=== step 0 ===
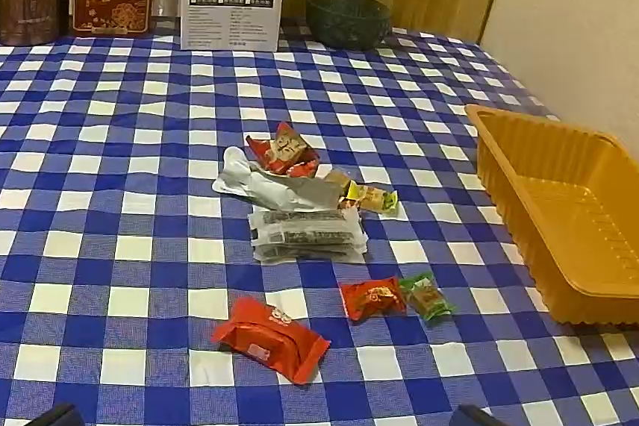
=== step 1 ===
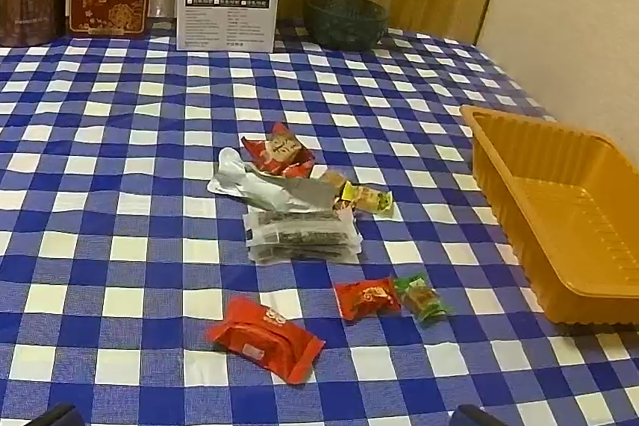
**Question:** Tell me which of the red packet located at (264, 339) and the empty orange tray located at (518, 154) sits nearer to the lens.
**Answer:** the red packet

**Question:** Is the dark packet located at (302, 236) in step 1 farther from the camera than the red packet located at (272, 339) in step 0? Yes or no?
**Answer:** yes

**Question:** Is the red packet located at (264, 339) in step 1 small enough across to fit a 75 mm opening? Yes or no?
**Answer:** yes

